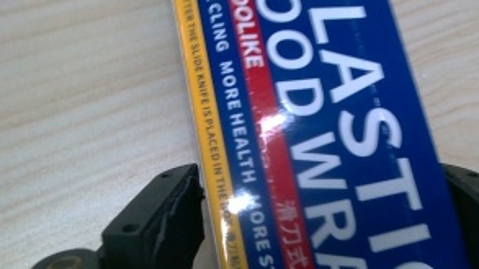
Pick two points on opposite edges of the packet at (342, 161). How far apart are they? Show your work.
Actual span ≈ 5.3 cm
Edges: (205, 187), (433, 145)
Span in pixels = √((433 - 205)² + (187 - 145)²) = 232 px
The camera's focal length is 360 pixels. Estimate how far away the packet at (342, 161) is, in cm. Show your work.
Depth = focal length × actual span / span in pixels = 360 × 5.3 / 232 = 8.2 cm
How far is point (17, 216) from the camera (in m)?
0.106
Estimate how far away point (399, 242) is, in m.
0.076
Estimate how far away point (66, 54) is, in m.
0.120
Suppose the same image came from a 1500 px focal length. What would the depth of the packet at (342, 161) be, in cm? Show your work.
Depth = focal length × actual span / span in pixels = 1500 × 5.3 / 232 = 34.3 cm
